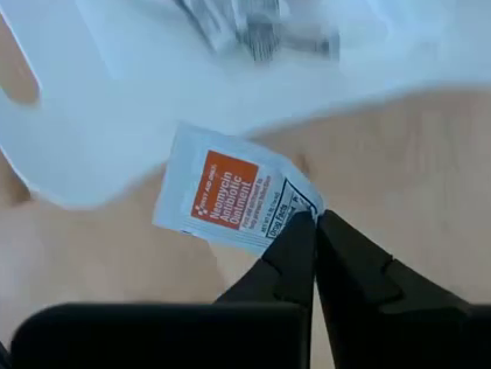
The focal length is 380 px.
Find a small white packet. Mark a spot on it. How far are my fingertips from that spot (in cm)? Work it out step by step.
Where the fingertips would meet: pixel (312, 224), depth ~ 10.9 cm
Small white packet: pixel (235, 188), depth ~ 12.1 cm
Ahead = object depth - fingertip depth = 12.1 - 10.9 = 1.2 cm
Right of the fingertips ~ -2.4 cm
Down from the fingertips ~ -1.0 cm
Total distance = sqrt(ahead**2 + right**2 + down**2) = sqrt(1.2**2 + (-2.4)**2 + (-1.0)**2) = 2.9 cm
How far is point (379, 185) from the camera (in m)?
0.219
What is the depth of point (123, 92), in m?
0.200
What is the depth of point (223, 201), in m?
0.122
